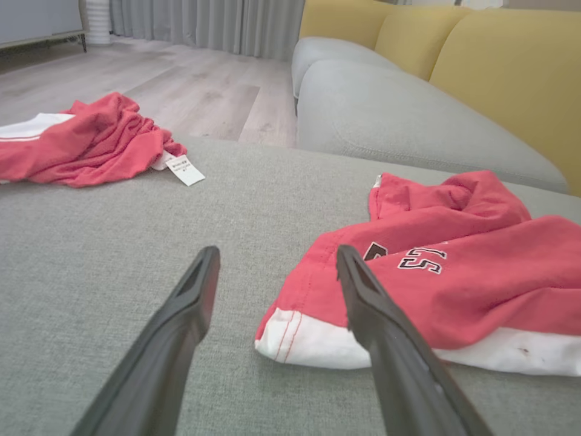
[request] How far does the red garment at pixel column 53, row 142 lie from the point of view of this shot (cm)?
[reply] Around 26.3 cm
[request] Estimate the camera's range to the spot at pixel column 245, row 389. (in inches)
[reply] Around 5.9 in
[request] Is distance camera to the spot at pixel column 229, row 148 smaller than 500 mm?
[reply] Yep
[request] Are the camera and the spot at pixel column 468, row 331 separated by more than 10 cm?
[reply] Yep
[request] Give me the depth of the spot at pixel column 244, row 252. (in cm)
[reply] Around 22.4 cm
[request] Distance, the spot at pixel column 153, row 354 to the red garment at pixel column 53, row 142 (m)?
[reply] Around 0.295 m
